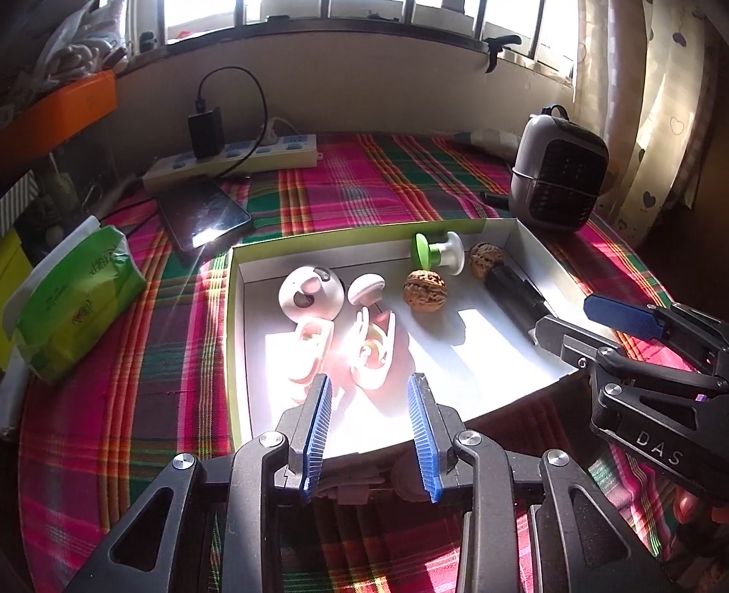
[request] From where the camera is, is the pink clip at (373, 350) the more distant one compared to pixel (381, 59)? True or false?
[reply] false
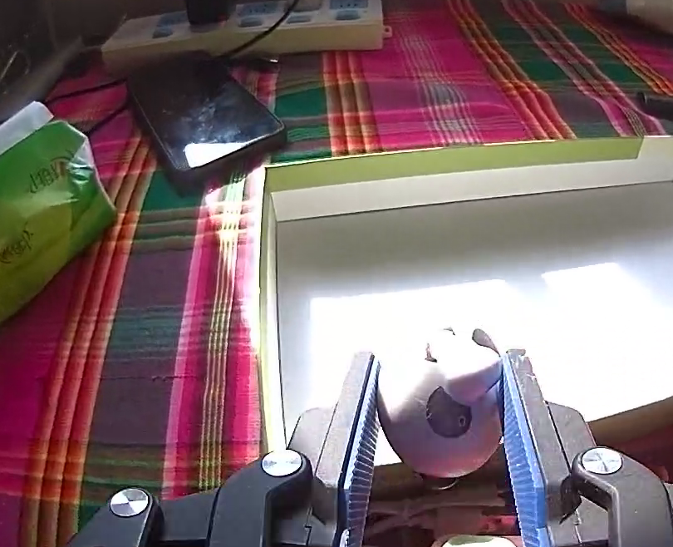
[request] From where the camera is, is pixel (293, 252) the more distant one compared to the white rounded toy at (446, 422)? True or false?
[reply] true
